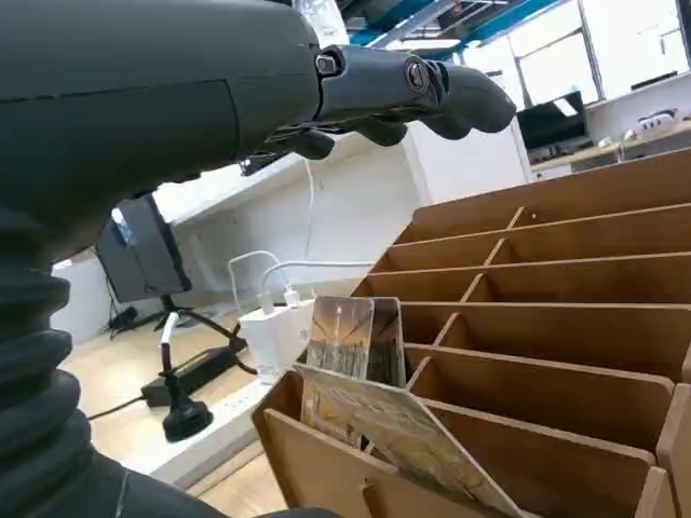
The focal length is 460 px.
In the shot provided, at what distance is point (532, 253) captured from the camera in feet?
0.715

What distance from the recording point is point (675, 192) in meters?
0.186

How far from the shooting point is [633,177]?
0.646 ft

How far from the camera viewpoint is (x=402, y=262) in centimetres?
28.9

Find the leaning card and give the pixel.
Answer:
[403, 437]

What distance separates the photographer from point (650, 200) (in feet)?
0.638
